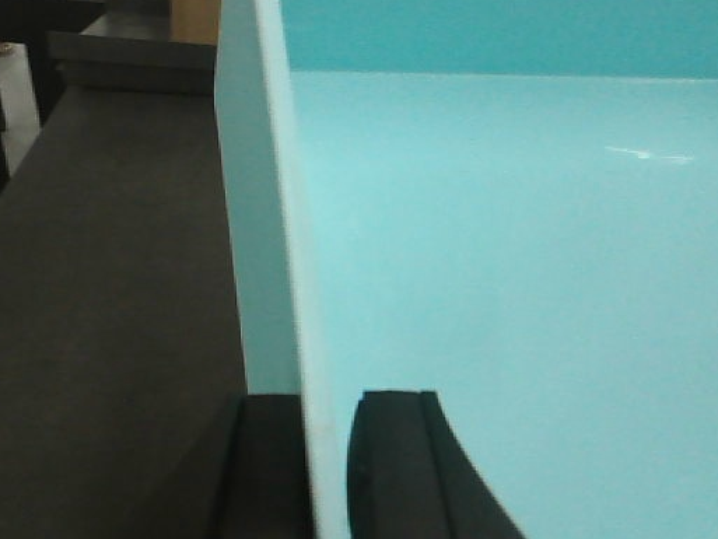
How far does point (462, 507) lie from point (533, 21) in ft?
0.658

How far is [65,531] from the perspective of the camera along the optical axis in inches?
18.34

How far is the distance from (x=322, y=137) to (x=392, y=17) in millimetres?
46

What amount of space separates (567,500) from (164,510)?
16.5 centimetres

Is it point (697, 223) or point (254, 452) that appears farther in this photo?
point (697, 223)

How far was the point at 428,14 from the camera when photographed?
234 mm

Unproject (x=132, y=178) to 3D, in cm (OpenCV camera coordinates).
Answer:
(-27.3, -10.9, 81.9)

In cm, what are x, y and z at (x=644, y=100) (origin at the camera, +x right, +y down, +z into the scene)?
(10.6, -6.4, 26.6)

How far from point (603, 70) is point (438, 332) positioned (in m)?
0.121

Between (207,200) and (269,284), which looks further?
(207,200)

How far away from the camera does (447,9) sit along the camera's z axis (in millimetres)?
233

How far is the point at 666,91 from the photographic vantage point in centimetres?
27.0

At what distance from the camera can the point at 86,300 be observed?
64.7 cm

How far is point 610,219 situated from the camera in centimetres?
24.8

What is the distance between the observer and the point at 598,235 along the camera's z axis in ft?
0.805

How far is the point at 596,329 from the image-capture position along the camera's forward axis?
0.783 feet

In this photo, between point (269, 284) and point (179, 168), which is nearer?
point (269, 284)
